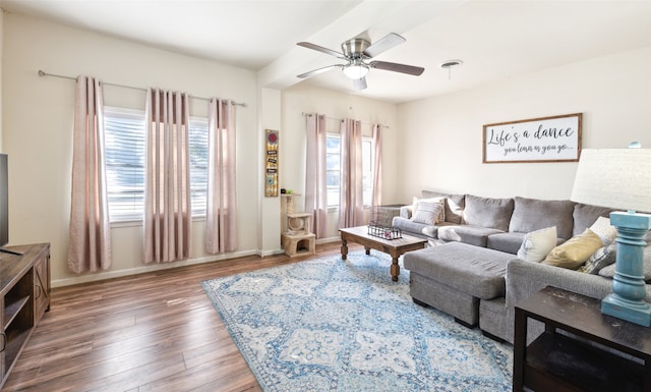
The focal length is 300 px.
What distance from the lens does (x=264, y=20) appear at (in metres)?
2.88

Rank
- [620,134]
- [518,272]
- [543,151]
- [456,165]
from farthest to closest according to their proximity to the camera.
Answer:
1. [456,165]
2. [543,151]
3. [620,134]
4. [518,272]

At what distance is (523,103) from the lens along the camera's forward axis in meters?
4.25

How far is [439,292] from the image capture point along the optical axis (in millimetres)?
2529

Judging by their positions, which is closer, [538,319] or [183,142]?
[538,319]

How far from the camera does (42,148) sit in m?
3.00

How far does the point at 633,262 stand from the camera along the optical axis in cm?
135

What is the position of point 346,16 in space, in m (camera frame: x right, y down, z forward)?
(0.19, -1.61, 2.70)

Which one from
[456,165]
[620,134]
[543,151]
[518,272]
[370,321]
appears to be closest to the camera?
[518,272]

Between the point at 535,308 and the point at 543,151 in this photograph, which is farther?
the point at 543,151

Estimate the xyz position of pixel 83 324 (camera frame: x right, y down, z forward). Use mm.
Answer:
(-1942, 1030, 2412)

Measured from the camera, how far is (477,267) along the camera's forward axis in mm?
2432

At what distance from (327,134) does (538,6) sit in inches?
126

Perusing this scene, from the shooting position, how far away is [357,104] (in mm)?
5469

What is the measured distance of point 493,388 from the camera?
1.71m

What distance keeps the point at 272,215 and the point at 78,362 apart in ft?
8.98

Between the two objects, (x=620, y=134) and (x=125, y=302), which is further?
(x=620, y=134)

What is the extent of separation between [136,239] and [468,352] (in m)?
3.61

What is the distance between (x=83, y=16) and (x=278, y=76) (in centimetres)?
196

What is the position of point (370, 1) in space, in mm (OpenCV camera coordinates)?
(366, -1570, 2424)

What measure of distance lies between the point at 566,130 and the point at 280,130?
12.6 feet

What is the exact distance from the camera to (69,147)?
3.12m

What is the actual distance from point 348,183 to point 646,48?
3945 mm
